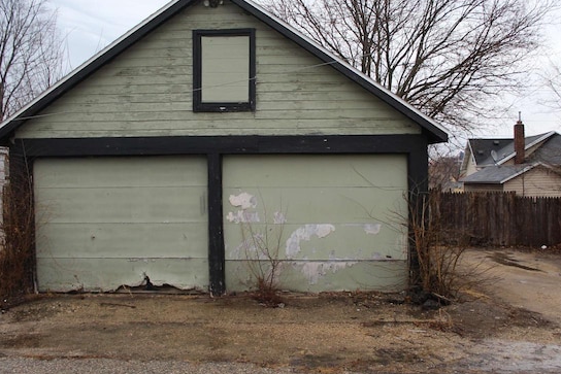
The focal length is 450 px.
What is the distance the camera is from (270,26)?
7578 millimetres

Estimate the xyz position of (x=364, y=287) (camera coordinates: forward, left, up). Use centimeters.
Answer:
(777, -146, -175)

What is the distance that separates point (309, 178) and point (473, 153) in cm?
3396

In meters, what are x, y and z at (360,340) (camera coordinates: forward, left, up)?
(5.76, -1.03, -1.97)

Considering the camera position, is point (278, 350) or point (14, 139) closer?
point (278, 350)

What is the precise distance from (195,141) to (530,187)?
2271cm

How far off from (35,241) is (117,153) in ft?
7.07

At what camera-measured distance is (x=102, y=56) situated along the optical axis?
7.61 m

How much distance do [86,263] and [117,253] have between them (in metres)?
0.59

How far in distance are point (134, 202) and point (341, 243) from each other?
3.72 metres

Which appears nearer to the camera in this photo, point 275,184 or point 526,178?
point 275,184

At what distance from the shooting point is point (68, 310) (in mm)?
7230

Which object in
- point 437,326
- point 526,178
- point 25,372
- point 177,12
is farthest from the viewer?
point 526,178

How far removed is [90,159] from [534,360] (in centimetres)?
740

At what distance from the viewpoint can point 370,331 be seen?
6.09m

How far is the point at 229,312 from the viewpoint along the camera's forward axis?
6.96 meters

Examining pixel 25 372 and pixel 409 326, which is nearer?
pixel 25 372

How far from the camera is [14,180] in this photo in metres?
7.95

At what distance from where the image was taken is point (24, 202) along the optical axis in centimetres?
782

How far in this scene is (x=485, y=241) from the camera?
620 inches

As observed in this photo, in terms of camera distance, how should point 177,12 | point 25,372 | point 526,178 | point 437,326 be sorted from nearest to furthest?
point 25,372 → point 437,326 → point 177,12 → point 526,178

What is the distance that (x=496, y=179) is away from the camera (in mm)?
25907

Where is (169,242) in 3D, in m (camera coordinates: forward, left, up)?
(7.98, 1.94, -0.97)
